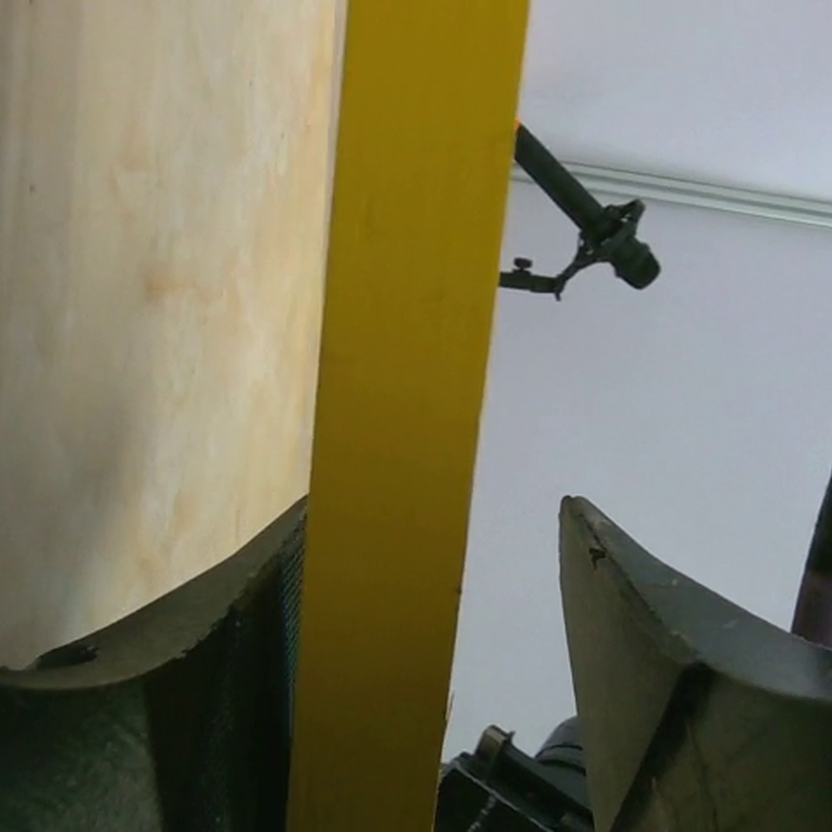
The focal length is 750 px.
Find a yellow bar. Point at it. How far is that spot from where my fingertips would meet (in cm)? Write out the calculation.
Where the fingertips would meet: pixel (444, 513), depth ≈ 14.9 cm
Yellow bar: pixel (434, 51), depth ≈ 5.9 cm
Ahead = object depth − fingertip depth = 5.9 − 14.9 = -9.0 cm
Right of the fingertips ≈ -0.1 cm
Down from the fingertips ≈ -4.8 cm
Distance = √(ahead² + right² + down²) = √((-9.0)² + (-0.1)² + (-4.8)²) = 10.2 cm
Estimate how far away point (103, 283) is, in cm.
11.4
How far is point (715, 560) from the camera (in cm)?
109.1
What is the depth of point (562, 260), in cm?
107.0
